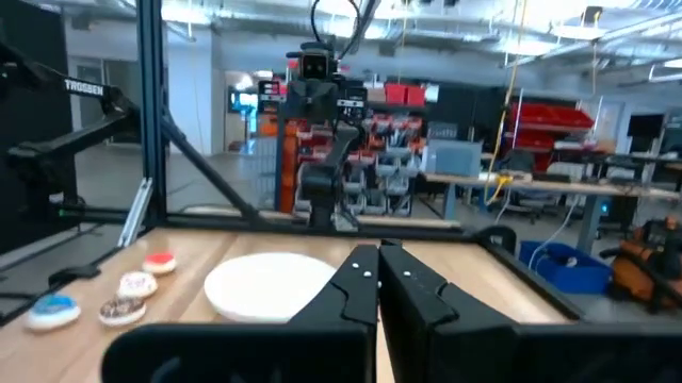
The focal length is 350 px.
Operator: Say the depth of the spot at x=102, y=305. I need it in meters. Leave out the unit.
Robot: 0.42
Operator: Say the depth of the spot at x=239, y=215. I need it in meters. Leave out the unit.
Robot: 0.83
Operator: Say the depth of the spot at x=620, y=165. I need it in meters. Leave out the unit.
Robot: 3.22
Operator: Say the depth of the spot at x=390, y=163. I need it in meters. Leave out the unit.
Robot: 2.44
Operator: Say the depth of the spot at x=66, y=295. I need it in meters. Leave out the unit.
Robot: 0.46
